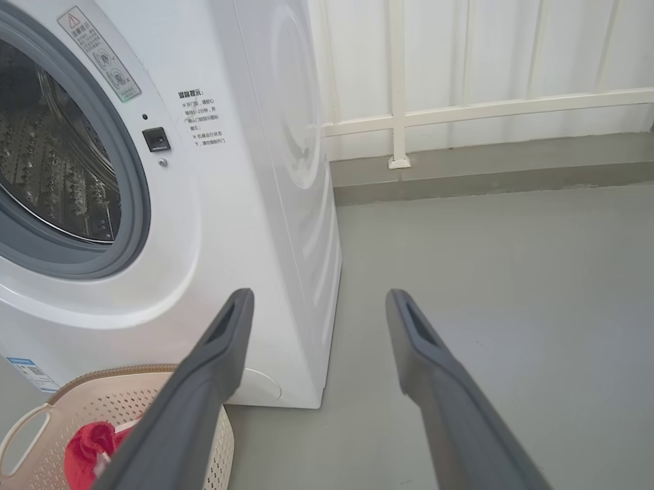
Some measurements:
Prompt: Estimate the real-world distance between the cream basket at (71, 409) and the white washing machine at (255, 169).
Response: About 476 mm

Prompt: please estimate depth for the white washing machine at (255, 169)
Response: About 295 mm

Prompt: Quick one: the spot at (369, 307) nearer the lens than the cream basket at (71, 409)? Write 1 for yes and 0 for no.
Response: 0

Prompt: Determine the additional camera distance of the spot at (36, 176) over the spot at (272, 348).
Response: About 84 mm

